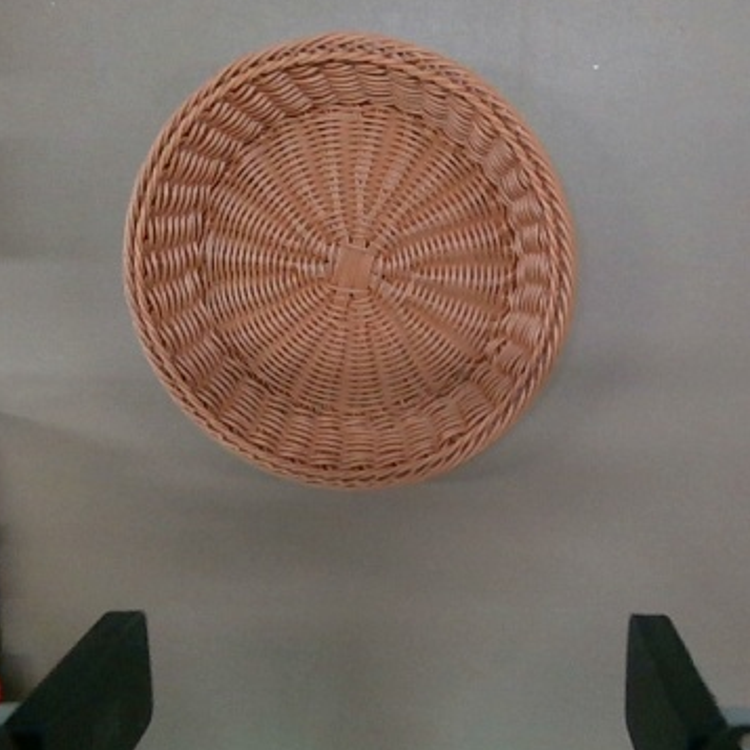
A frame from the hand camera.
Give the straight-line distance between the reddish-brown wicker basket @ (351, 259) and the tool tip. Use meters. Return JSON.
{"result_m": 0.43}
